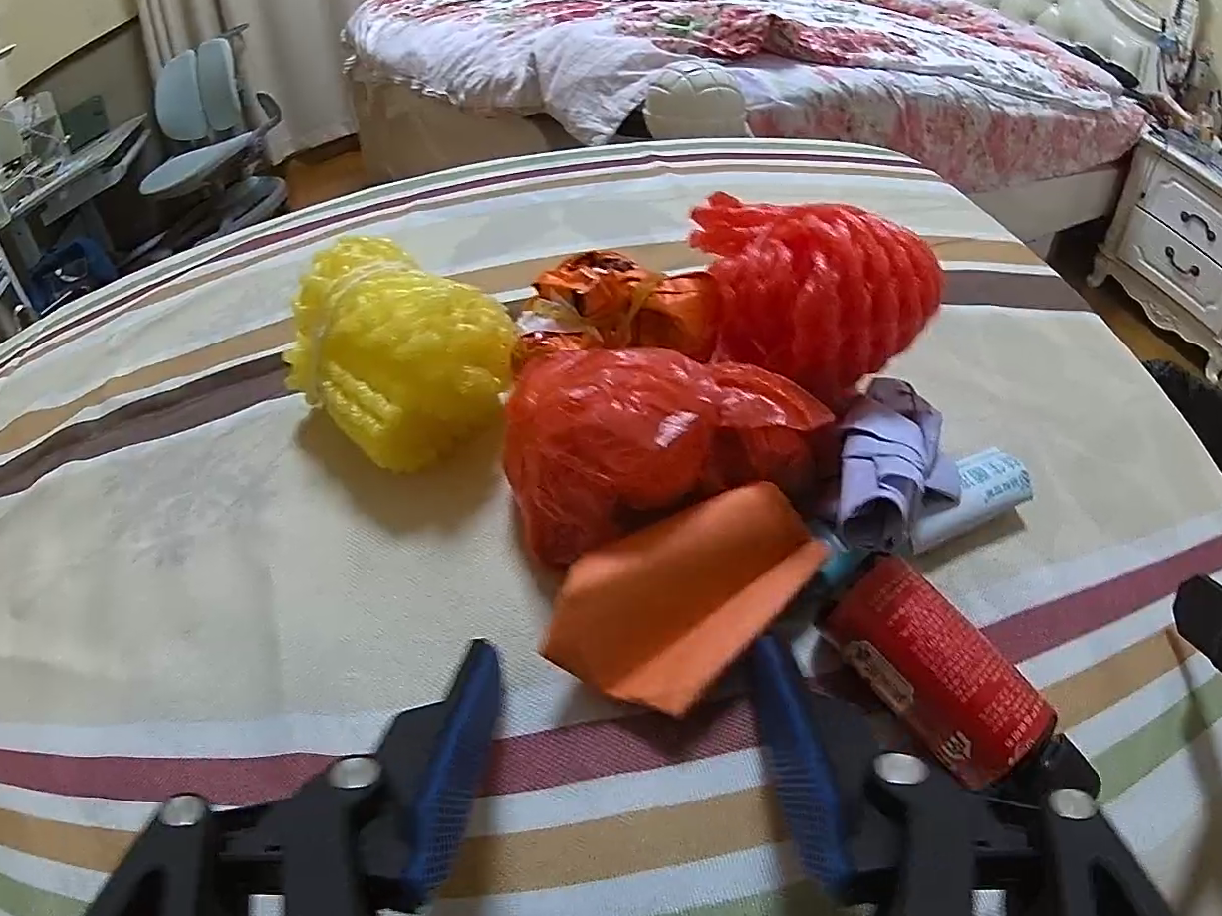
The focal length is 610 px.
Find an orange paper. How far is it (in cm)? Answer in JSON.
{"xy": [680, 605], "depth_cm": 11.2}
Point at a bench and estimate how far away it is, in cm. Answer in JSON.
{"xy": [118, 550], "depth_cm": 14.6}
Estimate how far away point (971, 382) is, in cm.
17.7
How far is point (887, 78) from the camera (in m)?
0.583
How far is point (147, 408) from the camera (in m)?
0.188
